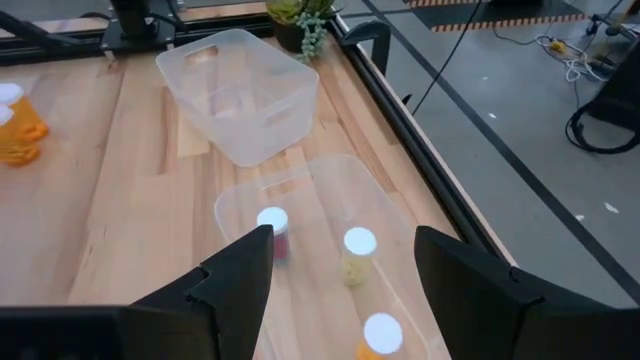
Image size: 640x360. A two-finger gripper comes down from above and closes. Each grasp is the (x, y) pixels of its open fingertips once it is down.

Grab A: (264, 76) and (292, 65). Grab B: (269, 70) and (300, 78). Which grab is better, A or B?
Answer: A

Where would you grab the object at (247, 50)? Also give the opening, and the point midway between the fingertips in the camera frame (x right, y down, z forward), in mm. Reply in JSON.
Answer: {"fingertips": [[165, 110], [195, 96]], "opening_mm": 45, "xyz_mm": [-183, -105, 433]}

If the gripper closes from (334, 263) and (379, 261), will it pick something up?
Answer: Yes

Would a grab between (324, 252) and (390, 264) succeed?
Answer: Yes

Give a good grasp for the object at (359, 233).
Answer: [[330, 251], [384, 264]]

